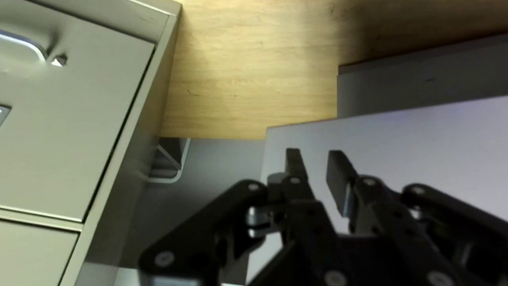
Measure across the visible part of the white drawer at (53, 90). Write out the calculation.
Real size ≈ 28.6 cm
Endpoints: (14, 209), (78, 19)
Apparent size = sqrt((78 - 14)^2 + (209 - 19)^2) = 200 px
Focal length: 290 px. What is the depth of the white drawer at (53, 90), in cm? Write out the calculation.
Depth = focal length * real size / apparent size = 290 * 28.6 / 200 = 41.5 cm
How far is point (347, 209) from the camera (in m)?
0.137
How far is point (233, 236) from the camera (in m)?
0.106
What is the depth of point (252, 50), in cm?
62.9
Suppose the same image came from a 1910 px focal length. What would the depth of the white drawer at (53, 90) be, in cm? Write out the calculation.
Depth = focal length * real size / apparent size = 1910 * 28.6 / 200 = 273.1 cm
